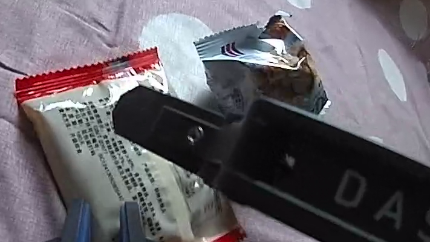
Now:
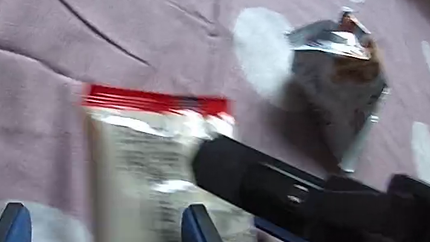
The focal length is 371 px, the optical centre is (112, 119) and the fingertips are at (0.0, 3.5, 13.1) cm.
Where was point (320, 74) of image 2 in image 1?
[240, 88]
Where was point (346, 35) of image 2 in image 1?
[275, 42]
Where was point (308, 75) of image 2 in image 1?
[225, 90]
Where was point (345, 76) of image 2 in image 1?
[271, 91]
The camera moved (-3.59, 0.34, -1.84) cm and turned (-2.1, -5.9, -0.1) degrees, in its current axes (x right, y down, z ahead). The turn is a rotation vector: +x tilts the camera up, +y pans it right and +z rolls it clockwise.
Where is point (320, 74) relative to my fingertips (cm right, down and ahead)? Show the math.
Match in image 1: (240, 88)
Lens distortion: too large to triangulate
Estimated depth ≈ 17.9 cm
Right of the camera ≈ 11.4 cm
Down from the camera ≈ -2.5 cm
From the fingertips = (right, down, depth) − fingertips = (11.4, -2.5, 17.9) − (0.0, 3.5, 13.1) = (11.4, -6.0, 4.8) cm
Between the fingers? no
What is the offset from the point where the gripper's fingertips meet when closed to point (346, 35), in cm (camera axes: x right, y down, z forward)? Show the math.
Match in image 1: (275, 42)
Lens distortion: too large to triangulate
Estimated depth ≈ 18.0 cm
Right of the camera ≈ 13.5 cm
Down from the camera ≈ -4.9 cm
From the fingertips = (right, down, depth) − fingertips = (13.5, -4.9, 18.0) − (0.0, 3.5, 13.1) = (13.5, -8.4, 4.9) cm
Between the fingers? no
